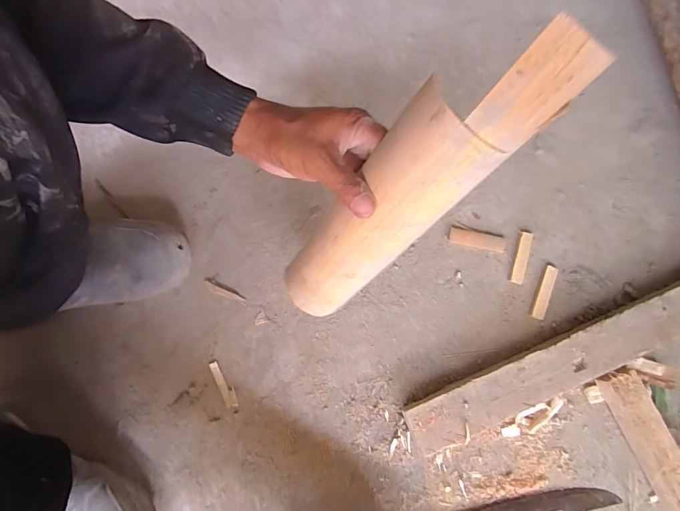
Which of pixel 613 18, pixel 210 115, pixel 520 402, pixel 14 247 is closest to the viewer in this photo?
pixel 14 247

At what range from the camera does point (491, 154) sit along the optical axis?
273 millimetres

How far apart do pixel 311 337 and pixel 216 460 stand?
0.596 feet

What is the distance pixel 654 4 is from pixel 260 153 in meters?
0.593

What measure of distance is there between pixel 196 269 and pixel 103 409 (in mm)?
198

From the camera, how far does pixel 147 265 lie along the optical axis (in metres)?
0.474

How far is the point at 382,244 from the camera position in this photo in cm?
34.5

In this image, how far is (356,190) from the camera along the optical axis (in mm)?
317

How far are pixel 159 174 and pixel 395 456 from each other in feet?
1.574

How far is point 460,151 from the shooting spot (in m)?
0.272

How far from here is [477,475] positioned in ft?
1.517

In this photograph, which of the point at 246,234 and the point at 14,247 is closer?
the point at 14,247

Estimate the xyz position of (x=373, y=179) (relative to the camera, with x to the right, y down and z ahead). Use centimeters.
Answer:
(2.8, -6.2, 32.2)

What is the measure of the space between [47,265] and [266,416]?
0.944 ft

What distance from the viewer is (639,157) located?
55.1cm

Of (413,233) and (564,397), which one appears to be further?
(564,397)

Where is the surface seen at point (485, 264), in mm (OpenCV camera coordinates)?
(192, 12, 518)

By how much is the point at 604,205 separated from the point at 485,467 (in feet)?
1.235

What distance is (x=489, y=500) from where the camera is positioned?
0.453m

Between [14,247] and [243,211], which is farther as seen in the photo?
[243,211]

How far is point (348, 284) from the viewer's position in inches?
15.55

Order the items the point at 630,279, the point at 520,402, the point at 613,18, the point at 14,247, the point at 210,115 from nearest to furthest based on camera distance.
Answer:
the point at 14,247
the point at 210,115
the point at 520,402
the point at 630,279
the point at 613,18

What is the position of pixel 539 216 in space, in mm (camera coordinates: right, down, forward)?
(269, -53, 530)
